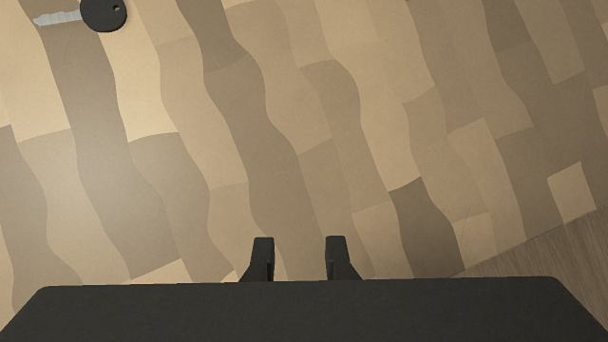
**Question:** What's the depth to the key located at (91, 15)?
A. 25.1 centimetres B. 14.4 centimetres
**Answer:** A.

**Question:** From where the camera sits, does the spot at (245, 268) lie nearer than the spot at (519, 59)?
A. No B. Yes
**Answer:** B.

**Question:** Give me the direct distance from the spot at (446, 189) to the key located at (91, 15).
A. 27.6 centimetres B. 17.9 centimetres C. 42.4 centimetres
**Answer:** A.

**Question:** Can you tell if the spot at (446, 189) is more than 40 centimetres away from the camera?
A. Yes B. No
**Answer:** B.

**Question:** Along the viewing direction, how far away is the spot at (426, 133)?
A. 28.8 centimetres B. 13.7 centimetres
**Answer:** A.

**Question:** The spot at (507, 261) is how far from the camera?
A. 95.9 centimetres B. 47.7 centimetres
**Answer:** A.

